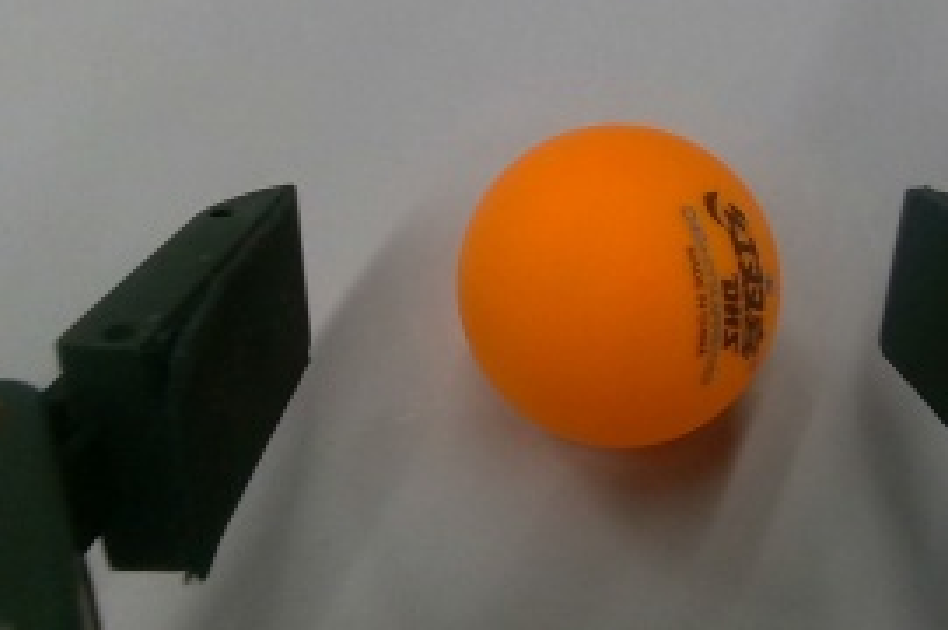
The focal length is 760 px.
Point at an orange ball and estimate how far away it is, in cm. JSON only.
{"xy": [617, 285], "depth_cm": 7.9}
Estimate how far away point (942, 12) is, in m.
0.156
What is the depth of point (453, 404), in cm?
10.7
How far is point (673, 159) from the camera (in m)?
0.086
